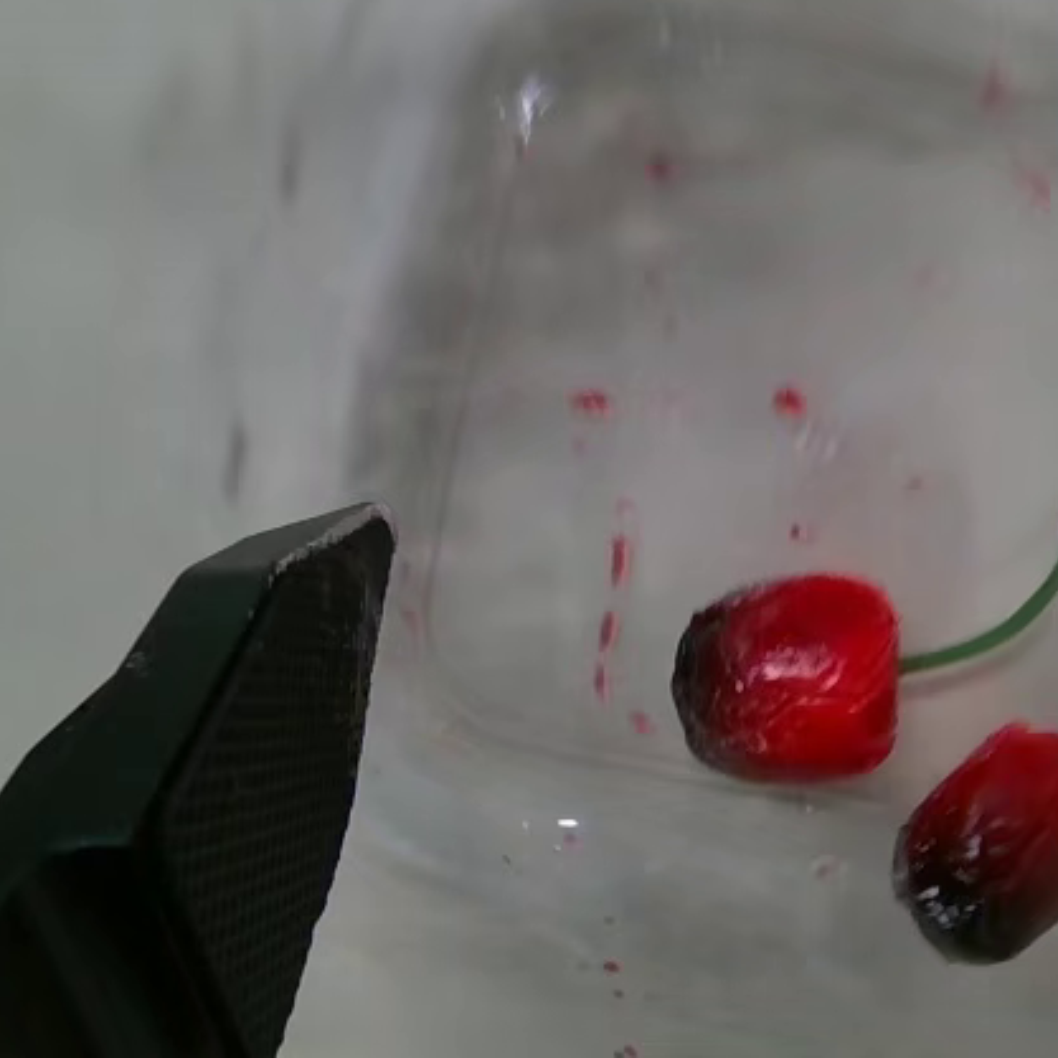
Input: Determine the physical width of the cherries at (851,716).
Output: 2.8cm
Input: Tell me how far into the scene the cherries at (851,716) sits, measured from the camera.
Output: 11.8cm
